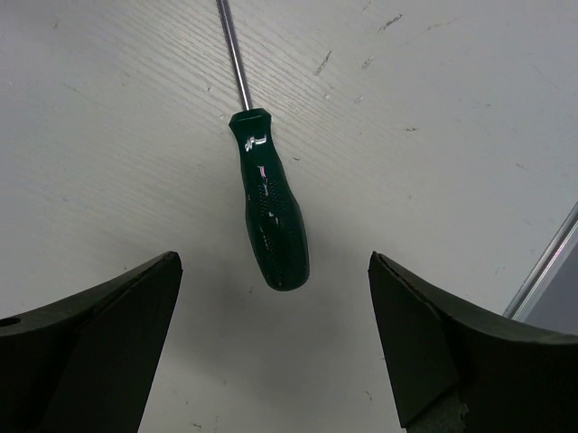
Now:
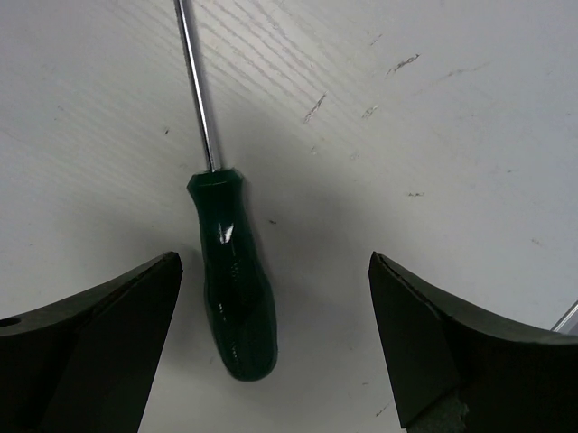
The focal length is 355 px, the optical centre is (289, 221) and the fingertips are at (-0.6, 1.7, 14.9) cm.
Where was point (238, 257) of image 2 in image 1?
[273, 178]
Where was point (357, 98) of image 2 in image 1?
[356, 52]
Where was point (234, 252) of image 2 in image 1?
[268, 173]
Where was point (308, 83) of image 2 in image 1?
[316, 43]
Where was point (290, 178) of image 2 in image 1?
[308, 120]
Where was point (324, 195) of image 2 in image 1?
[337, 133]
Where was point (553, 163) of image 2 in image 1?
[524, 96]
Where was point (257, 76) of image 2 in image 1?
[277, 39]
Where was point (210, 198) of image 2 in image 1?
[247, 131]
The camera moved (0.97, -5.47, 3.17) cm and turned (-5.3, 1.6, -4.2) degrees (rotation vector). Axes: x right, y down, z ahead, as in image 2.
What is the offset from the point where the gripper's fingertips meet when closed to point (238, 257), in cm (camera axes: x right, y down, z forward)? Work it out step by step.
Same point in image 1: (273, 178)
Lens distortion: small
Without the rotation = (273, 178) rotated by (5.3, -1.6, 4.2) degrees = (267, 143)
Disparity in y = 143 - 257 = -114 px
Pixels from centre = 143 - 221 = -78 px
Depth = (focal length * move down - pixels from centre * move ahead) / disparity = (355 * (-5.47) - (-78) * 3.17) / (-114) = (-1941.85 - (-247.26)) / (-114) = -1694.59 / (-114) = 14.9 cm
Right of the camera = (x - centre x) * depth / focal length = (238 - 289) * 14.9 / 355 = -2.1 cm
Down from the camera = (y - centre y) * depth / focal length = (257 - 221) * 14.9 / 355 = 1.5 cm
From the fingertips = (right, down, depth) - fingertips = (-2.1, 1.5, 14.9) - (-0.6, 1.7, 14.9) = (-1.5, -0.2, 0.0) cm
Would the fingertips close on that exact spot? yes
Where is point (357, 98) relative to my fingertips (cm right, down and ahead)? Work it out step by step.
Same point in image 1: (356, 52)
Lens distortion: small
Without the rotation = (356, 52) rotated by (5.3, -1.6, 4.2) degrees = (363, 16)
Disparity in y = 16 - 98 = -82 px
Pixels from centre = 16 - 221 = -205 px
Depth = (focal length * move down - pixels from centre * move ahead) / disparity = (355 * (-5.47) - (-205) * 3.17) / (-82) = (-1941.85 - (-649.85)) / (-82) = -1292 / (-82) = 15.8 cm
Right of the camera = (x - centre x) * depth / focal length = (357 - 289) * 15.8 / 355 = 3.0 cm
Down from the camera = (y - centre y) * depth / focal length = (98 - 221) * 15.8 / 355 = -5.5 cm
From the fingertips = (right, down, depth) - fingertips = (3.0, -5.5, 15.8) - (-0.6, 1.7, 14.9) = (3.6, -7.2, 0.9) cm
Would the fingertips close on that exact spot? no
